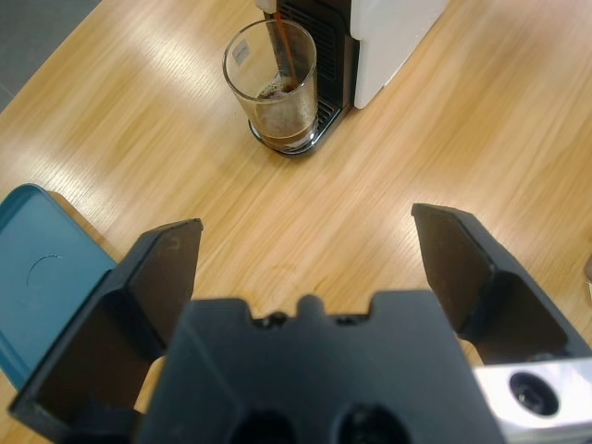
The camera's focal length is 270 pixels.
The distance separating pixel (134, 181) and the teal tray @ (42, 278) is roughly 15.5 cm.
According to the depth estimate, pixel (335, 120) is 28.8 cm from the camera.
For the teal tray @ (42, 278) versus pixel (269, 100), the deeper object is the teal tray @ (42, 278).
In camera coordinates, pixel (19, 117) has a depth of 36.2 cm.
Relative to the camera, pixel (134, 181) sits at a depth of 32.6 cm.
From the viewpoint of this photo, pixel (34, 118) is 35.9 cm away.
